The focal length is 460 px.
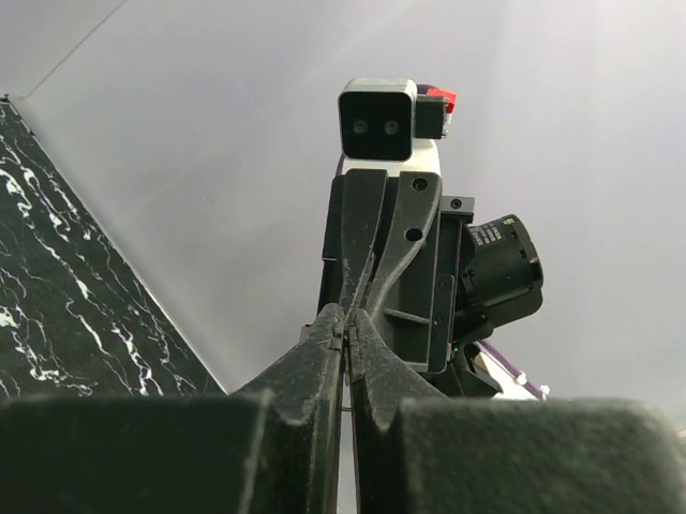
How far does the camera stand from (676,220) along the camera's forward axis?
2.096 ft

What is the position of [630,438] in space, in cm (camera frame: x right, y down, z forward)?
(2.0, 1.3, 3.1)

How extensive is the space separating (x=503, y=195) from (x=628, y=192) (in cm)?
17.3

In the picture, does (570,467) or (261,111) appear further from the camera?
(261,111)

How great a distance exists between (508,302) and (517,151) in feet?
1.281

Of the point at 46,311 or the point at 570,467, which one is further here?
the point at 46,311

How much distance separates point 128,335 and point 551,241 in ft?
1.997

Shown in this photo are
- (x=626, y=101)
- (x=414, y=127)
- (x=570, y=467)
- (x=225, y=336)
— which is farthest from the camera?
(x=225, y=336)

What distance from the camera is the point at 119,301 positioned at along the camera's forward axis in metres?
0.656

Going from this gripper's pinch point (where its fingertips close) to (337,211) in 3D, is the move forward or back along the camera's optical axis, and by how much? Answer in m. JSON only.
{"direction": "forward", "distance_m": 0.104}

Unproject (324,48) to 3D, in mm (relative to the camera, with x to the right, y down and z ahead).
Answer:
(-27, -297, 662)

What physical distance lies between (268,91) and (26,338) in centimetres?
44.4

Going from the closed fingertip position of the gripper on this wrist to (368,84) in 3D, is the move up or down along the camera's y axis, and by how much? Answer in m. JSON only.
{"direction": "up", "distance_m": 0.115}

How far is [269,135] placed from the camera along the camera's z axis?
695mm

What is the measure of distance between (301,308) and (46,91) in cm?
52.4

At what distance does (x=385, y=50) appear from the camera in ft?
2.135

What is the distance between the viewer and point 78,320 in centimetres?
57.3

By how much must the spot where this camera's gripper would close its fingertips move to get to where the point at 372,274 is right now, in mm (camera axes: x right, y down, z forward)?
(12, -12, 51)

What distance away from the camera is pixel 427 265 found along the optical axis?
0.755 feet

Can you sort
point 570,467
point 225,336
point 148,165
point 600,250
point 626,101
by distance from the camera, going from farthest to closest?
point 225,336 > point 148,165 > point 600,250 > point 626,101 > point 570,467

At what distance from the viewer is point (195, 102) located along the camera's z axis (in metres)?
0.700

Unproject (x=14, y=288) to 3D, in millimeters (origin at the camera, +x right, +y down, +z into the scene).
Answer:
(-368, 35, 521)

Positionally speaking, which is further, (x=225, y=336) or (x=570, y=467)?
(x=225, y=336)

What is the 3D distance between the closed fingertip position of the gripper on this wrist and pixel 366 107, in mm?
148

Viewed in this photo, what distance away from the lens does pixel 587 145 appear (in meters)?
0.631

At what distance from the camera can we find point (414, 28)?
2.091 ft

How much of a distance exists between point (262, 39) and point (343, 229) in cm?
55.1
